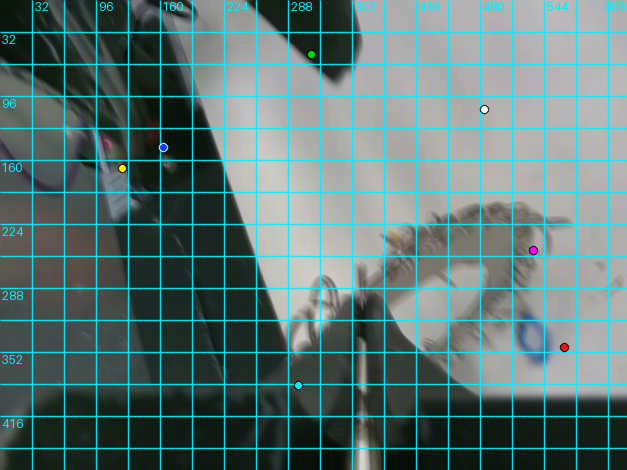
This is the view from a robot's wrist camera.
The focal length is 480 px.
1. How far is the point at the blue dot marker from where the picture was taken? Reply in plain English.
47.9 centimeters from the camera.
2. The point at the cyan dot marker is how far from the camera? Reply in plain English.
I'd estimate 7.9 centimeters.
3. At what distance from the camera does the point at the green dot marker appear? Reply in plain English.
It's 15.0 centimeters away.
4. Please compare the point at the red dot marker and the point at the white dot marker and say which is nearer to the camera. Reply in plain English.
It looks like the point at the red dot marker is nearer.
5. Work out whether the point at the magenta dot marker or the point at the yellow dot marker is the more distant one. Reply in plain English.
The point at the yellow dot marker.
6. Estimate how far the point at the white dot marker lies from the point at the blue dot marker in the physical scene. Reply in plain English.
Looks like 30.2 centimeters.
